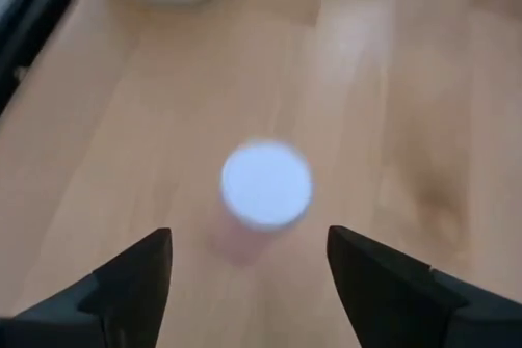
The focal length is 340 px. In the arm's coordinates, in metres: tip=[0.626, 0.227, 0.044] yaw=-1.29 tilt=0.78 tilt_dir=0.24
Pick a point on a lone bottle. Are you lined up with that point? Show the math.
Lone bottle: at (265, 192)
Going straight down, the gripper lands at: (255, 243)
Error right in the image ≈ -0.001 m
Error up in the image ≈ 0.005 m
Image right, in the arm's axes = (cos(yaw), sin(yaw)) = (cos(-1.29), sin(-1.29)) = (0.277, -0.961)
Image up, in the arm's axes = (-sin(yaw), cos(yaw)) = (0.961, 0.277)
Move = error right × image right + error up × image up = -0.001 × (0.277, -0.961) + 0.005 × (0.961, 0.277) = (0.005, 0.002) m
Goal = tip + move = (0.626, 0.227) + (0.005, 0.002) = (0.631, 0.229) m
Distance to move = √(0.005² + 0.002²) = 0.005 m
Lined up (within 0.02 m)? 0.005 < 0.02, so yes
